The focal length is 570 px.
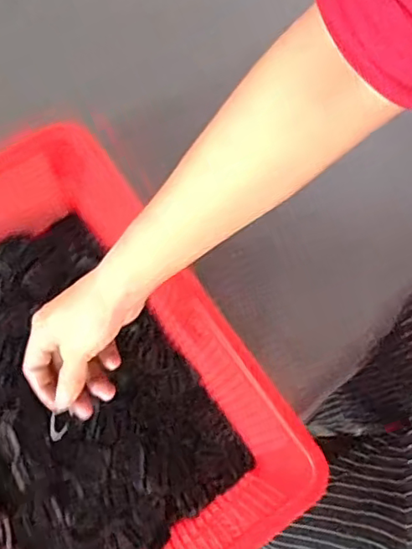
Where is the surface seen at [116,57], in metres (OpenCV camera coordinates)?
(-0.131, -0.314, 0.828)

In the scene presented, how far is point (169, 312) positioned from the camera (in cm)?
52.4

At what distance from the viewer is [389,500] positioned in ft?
1.633

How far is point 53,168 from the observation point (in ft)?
1.693

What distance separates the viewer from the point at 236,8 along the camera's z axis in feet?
2.818

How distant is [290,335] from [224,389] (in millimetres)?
115

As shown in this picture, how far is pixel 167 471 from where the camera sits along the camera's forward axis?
1.695ft

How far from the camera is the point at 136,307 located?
1.356ft

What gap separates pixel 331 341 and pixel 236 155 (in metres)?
0.303

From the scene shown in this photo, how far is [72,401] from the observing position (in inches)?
17.09

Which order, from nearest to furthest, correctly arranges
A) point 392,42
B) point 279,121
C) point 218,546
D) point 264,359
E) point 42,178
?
point 392,42, point 279,121, point 218,546, point 42,178, point 264,359

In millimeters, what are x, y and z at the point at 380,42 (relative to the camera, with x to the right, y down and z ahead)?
(84, -113, 291)

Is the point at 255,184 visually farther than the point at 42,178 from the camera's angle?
No

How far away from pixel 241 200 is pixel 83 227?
0.818 feet

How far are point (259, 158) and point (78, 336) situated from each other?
0.175 m

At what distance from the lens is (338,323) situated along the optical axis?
596 mm

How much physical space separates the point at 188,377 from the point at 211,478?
9.4 centimetres

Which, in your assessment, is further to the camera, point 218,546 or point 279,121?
point 218,546

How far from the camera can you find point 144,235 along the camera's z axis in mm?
383

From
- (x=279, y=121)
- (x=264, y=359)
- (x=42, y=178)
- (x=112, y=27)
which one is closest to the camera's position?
(x=279, y=121)

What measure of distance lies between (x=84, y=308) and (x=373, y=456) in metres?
0.297

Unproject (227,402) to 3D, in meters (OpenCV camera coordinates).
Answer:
(0.018, 0.117, 0.521)

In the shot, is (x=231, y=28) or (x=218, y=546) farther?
(x=231, y=28)
